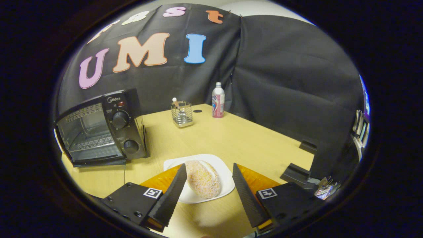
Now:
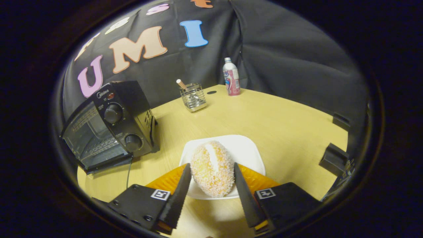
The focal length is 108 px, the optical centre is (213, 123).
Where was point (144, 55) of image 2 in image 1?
[145, 61]
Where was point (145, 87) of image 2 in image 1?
[138, 93]
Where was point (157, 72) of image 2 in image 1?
[153, 81]
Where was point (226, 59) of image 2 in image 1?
[217, 84]
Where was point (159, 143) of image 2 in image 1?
[149, 150]
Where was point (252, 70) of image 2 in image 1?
[238, 94]
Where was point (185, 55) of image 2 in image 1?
[181, 69]
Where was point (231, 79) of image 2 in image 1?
[217, 103]
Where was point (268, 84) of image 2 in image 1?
[250, 108]
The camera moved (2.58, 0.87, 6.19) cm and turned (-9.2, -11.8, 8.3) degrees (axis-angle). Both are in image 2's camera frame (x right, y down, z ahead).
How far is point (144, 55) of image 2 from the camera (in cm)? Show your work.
In image 1: (145, 61)
Lens distortion: too large to triangulate
Depth ≈ 40.4 cm
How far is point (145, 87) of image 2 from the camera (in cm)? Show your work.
In image 1: (138, 93)
Lens distortion: too large to triangulate
Depth ≈ 51.3 cm
